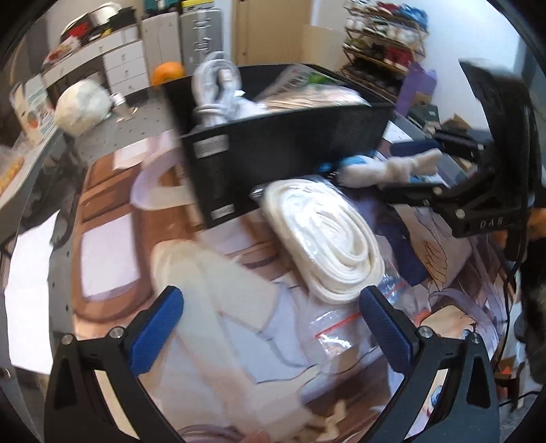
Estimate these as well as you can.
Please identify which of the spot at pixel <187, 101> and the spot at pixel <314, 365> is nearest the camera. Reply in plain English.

The spot at pixel <314, 365> is closer to the camera.

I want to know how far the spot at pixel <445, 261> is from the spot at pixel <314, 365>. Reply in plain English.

My estimate is 0.145 m.

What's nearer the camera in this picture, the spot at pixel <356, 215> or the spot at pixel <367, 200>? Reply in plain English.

The spot at pixel <356, 215> sits closer.

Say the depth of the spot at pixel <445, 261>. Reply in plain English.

Close to 0.138 m.

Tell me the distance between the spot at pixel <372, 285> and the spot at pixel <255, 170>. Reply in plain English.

It's about 0.095 m.

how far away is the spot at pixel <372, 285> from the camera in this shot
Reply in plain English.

I'd estimate 0.105 m.

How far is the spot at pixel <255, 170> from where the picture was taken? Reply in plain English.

Looks like 0.120 m.

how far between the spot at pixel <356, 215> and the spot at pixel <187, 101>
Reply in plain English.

roughly 0.176 m

